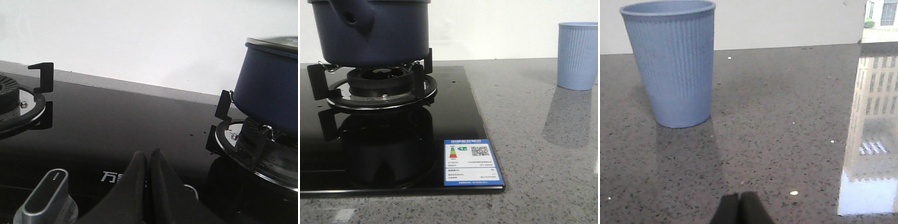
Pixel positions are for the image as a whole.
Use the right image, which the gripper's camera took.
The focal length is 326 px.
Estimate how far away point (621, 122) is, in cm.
33.3
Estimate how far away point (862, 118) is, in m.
0.33
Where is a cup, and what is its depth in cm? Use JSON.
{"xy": [671, 63], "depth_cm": 27.7}
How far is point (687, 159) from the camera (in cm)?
26.9
